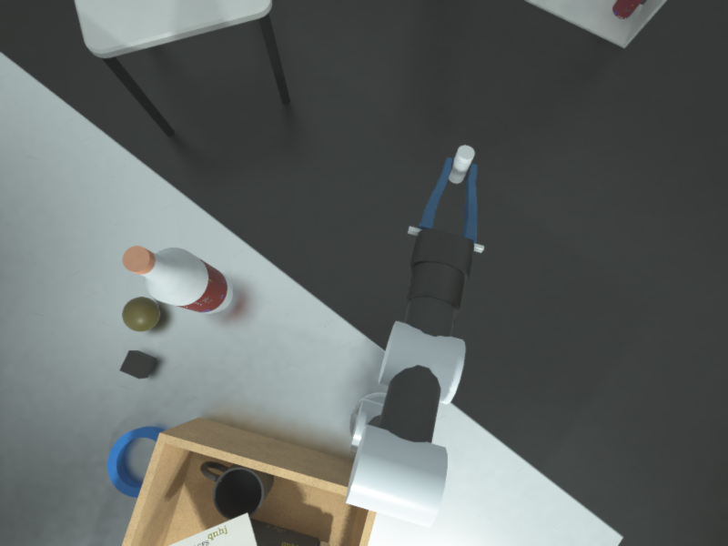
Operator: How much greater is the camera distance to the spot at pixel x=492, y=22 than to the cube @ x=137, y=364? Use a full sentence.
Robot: The spot at pixel x=492, y=22 sits deeper in the scene than the cube @ x=137, y=364, by 88.5 centimetres.
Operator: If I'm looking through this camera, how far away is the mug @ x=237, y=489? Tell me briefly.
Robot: The mug @ x=237, y=489 appears at a camera distance of 80.8 centimetres.
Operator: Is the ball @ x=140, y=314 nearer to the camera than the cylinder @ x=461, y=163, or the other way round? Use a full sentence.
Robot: Between the cylinder @ x=461, y=163 and the ball @ x=140, y=314, the one more in the foreground is the cylinder.
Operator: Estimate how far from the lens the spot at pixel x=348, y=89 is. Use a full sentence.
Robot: The spot at pixel x=348, y=89 lies at roughly 164.5 centimetres from the camera.
